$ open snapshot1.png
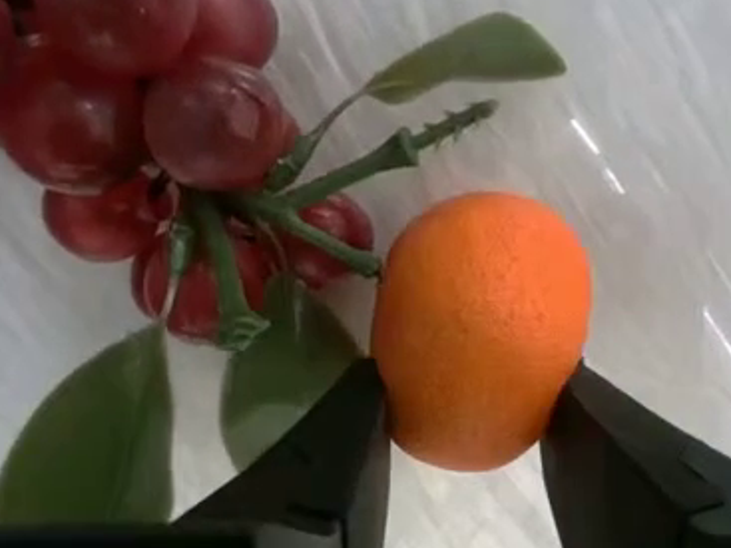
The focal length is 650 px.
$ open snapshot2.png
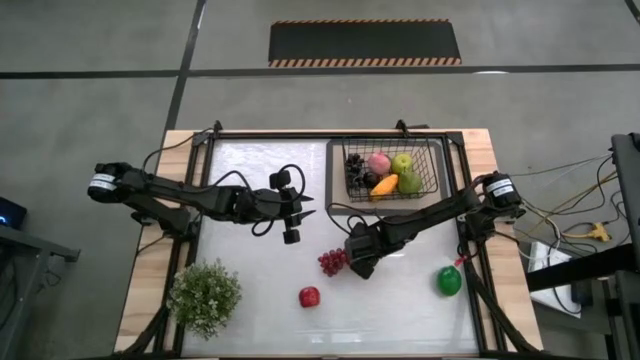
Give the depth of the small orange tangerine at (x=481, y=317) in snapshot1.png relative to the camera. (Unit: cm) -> 8.9 centimetres
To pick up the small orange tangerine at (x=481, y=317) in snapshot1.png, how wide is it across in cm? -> 3.1 centimetres
